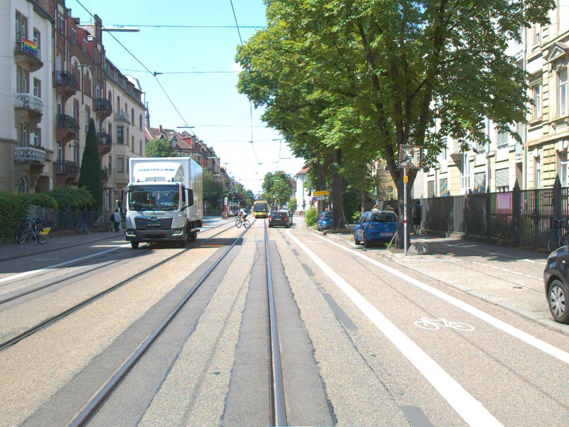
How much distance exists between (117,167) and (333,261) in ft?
177

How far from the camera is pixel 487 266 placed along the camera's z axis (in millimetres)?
15344

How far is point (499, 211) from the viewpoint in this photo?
2297 cm

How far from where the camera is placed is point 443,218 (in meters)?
30.2

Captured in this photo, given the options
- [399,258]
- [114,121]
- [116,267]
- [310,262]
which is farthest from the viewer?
[114,121]

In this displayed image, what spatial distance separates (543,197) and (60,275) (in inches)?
591

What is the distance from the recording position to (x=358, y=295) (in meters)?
10.3

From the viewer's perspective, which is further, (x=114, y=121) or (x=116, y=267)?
(x=114, y=121)

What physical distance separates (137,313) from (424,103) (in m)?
14.9

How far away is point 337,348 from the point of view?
6.40 m

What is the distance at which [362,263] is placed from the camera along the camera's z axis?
16.7m

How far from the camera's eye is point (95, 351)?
621 cm

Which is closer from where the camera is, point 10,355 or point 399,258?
point 10,355

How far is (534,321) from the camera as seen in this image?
27.9 feet

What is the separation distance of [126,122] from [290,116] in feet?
108

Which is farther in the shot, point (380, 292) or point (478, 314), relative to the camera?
point (380, 292)

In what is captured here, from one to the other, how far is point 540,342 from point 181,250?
16.0 metres

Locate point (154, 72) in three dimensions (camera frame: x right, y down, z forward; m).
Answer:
(-4.12, -4.23, 18.46)

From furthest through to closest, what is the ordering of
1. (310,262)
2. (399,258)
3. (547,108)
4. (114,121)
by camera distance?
(114,121), (547,108), (399,258), (310,262)

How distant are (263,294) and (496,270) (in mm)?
6670

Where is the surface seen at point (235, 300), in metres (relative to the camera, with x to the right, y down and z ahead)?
(-0.80, 1.37, 9.64)

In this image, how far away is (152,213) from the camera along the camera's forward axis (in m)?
23.2

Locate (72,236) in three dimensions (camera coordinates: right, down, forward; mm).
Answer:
(-11508, 1208, 31675)
